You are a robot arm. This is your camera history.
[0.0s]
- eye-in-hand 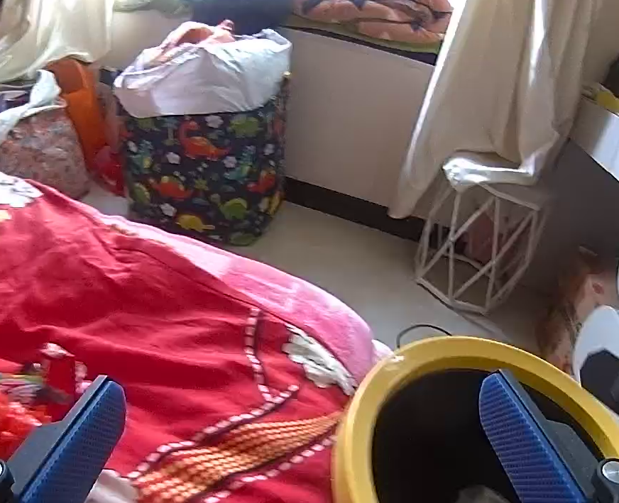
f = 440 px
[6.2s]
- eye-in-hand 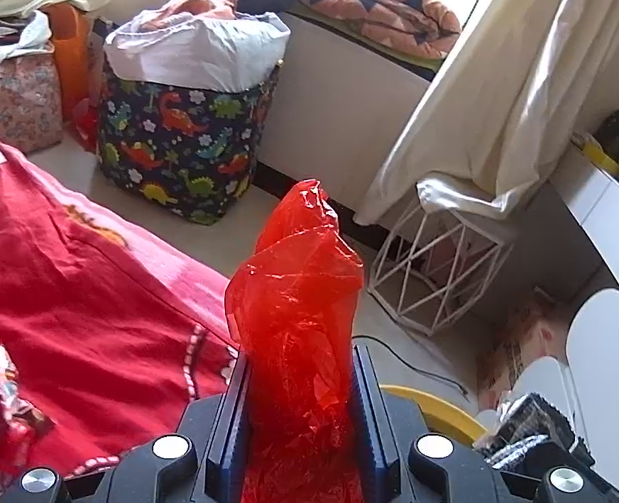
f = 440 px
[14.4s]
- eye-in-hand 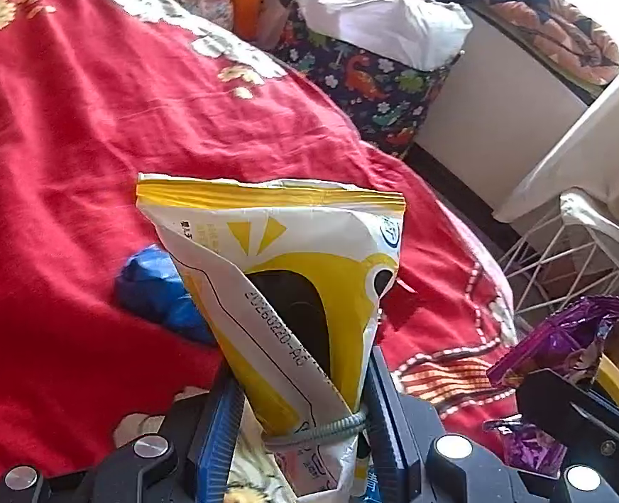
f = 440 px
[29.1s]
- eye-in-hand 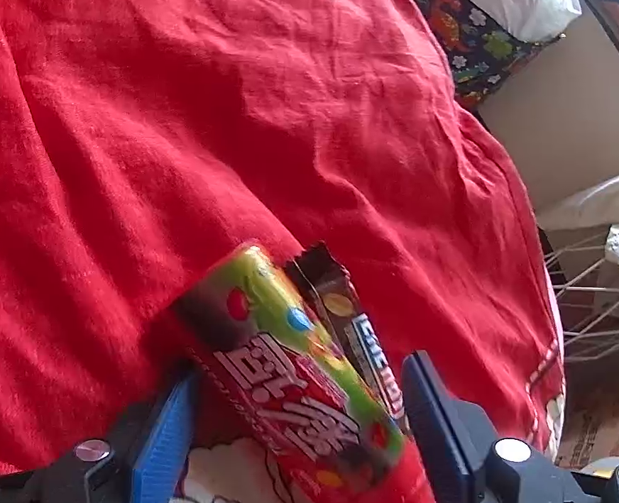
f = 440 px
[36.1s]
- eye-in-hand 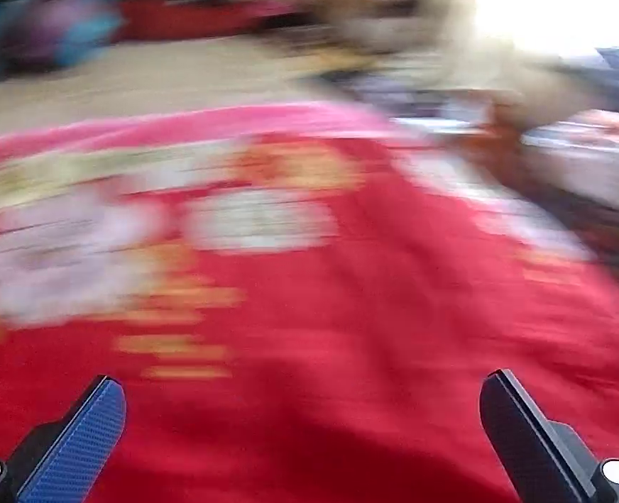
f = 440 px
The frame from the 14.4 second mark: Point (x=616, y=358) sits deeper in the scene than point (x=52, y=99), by 82cm.
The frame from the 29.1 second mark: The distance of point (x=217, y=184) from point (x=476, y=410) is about 10cm.
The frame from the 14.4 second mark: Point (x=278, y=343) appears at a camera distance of 10cm.
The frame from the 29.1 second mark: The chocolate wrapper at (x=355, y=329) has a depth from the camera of 13cm.
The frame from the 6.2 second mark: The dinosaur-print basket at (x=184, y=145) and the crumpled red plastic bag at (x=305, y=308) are 111cm apart.
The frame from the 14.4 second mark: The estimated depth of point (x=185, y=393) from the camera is 18cm.
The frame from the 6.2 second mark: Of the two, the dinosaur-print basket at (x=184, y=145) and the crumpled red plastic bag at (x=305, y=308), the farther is the dinosaur-print basket.
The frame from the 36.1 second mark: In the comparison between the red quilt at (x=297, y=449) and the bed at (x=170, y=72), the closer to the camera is the red quilt.
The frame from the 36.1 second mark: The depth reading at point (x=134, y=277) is 30cm.
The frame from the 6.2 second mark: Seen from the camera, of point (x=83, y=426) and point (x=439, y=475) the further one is point (x=83, y=426).
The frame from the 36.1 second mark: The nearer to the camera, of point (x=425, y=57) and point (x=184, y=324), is point (x=184, y=324).
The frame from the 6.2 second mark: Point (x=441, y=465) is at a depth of 7cm.
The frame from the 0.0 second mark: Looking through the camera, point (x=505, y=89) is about 112cm away.
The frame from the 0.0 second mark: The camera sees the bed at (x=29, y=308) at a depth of 28cm.
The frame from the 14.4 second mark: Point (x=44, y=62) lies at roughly 28cm from the camera.
